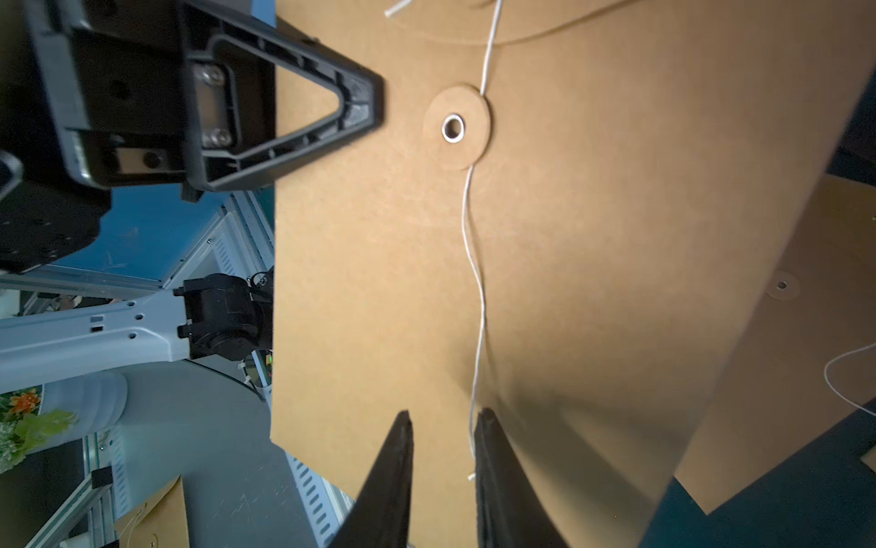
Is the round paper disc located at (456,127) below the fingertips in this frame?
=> No.
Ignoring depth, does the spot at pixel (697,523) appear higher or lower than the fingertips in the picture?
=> The spot at pixel (697,523) is lower in the picture.
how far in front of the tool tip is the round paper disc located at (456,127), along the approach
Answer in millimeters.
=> That'd be 39 mm.
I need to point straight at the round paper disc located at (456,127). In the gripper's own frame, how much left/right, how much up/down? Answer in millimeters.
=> Move the gripper 5 mm right and 79 mm up.
